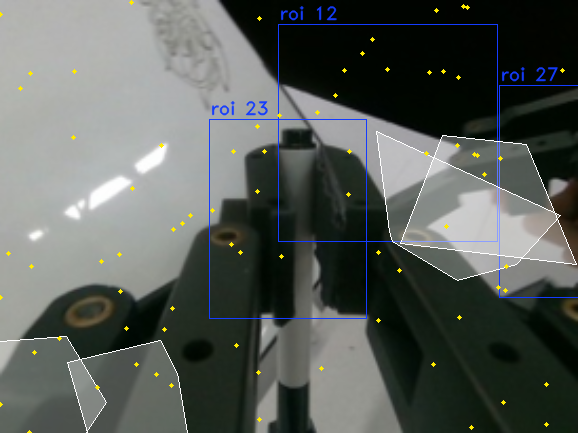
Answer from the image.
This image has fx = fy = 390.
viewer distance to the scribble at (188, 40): 26.5 cm.
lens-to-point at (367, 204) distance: 8.5 cm.
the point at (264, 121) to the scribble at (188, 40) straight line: 7.5 cm.
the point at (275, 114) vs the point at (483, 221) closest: The point at (275, 114).
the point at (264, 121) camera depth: 28.7 cm.
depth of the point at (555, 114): 19.2 cm.
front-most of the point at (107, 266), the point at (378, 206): The point at (378, 206).
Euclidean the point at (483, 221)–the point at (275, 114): 22.9 cm.
